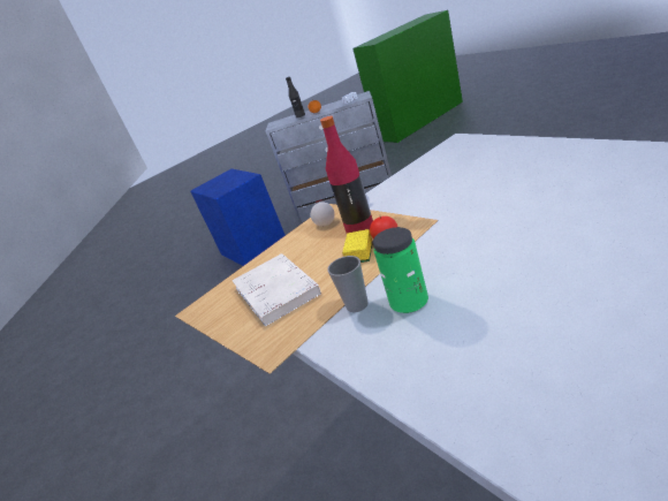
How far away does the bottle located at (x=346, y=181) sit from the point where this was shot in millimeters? 1119 millimeters
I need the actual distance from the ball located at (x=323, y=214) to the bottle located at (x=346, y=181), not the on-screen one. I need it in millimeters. 170 millimeters
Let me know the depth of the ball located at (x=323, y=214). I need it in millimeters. 1264 millimeters
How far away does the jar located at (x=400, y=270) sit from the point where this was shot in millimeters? 840 millimeters
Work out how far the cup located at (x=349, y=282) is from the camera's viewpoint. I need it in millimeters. 900 millimeters
